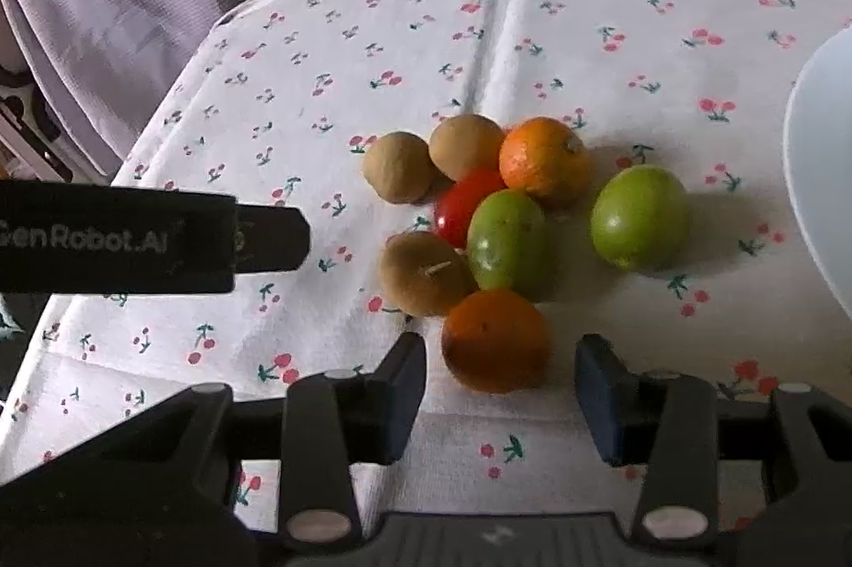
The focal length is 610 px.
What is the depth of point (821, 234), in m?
0.16
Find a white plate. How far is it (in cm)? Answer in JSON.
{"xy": [829, 163], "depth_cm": 17.8}
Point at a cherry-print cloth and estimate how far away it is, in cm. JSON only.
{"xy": [585, 25], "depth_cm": 28.2}
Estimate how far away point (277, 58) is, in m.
0.35
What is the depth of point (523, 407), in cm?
16.8
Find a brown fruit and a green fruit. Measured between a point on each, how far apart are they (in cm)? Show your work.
Brown fruit: pixel (423, 273), depth: about 18.6 cm
Green fruit: pixel (511, 243), depth: about 18.2 cm
Difference in the image plane: about 2.9 cm
Depth difference = 18.6 - 18.2 = 0.4 cm
Straight-line distance = sqrt(difference in the image plane^2 + depth difference^2) = sqrt(2.9^2 + 0.4^2) = 2.9 cm
